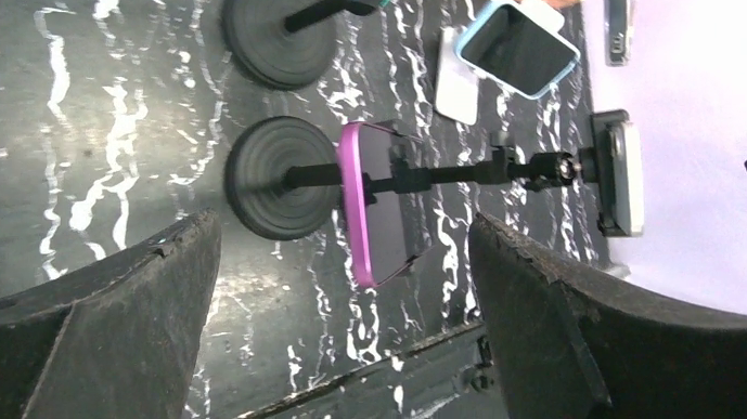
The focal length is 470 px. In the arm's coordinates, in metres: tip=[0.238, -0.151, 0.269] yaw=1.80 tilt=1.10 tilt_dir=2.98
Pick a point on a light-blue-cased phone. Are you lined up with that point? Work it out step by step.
Light-blue-cased phone: at (517, 48)
Spot straight below the gripper: (141, 210)
Gap right in the picture ≈ 0.345 m
Gap up in the picture ≈ 0.170 m
Picture right, in the arm's axes = (cos(yaw), sin(yaw)) = (cos(1.80), sin(1.80)) = (-0.227, 0.974)
Picture up, in the arm's axes = (-sin(yaw), cos(yaw)) = (-0.974, -0.227)
Move = gap right × picture right + gap up × picture up = 0.345 × (-0.227, 0.974) + 0.170 × (-0.974, -0.227) = (-0.244, 0.297) m
Goal = tip + move = (0.238, -0.151) + (-0.244, 0.297) = (-0.006, 0.146) m
Distance to move = √((-0.244)² + 0.297²) = 0.384 m
Lined up (within 0.02 m)? 0.384 ≥ 0.02, so no
